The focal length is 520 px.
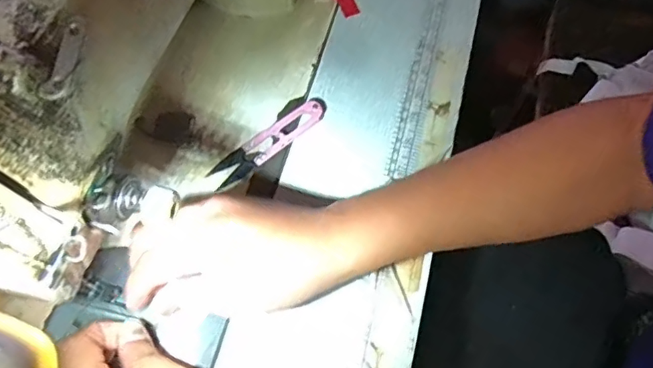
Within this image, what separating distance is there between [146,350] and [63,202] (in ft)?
0.44

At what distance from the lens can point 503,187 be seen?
32.7 centimetres

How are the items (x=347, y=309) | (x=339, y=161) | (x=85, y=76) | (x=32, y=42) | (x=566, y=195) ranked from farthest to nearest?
(x=339, y=161) → (x=347, y=309) → (x=566, y=195) → (x=85, y=76) → (x=32, y=42)

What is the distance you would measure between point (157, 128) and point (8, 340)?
11.76 inches

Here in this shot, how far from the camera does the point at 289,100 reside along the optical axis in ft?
1.43

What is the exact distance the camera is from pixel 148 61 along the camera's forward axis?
0.26 metres

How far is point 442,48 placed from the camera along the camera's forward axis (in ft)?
1.50

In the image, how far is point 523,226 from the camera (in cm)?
34.6

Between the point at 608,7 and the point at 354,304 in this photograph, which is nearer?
the point at 354,304

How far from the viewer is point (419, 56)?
45.3 centimetres

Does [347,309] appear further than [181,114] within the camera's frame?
No

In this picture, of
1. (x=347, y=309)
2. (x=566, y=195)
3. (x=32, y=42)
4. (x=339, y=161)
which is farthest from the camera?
(x=339, y=161)

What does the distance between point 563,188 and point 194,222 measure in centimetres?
23.1

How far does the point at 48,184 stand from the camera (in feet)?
0.69

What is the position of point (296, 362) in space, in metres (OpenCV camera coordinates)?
(-0.019, 0.118, 0.349)

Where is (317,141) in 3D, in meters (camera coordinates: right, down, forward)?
(-0.007, -0.034, 0.414)

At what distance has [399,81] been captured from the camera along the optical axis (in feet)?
1.46

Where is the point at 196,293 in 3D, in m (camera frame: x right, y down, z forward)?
(-0.083, 0.070, 0.340)

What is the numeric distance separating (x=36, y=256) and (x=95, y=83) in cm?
7.5

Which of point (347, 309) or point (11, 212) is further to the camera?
point (347, 309)

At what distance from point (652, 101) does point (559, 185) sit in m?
0.09

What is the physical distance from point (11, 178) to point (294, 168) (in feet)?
0.76

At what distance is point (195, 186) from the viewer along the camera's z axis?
0.40 meters
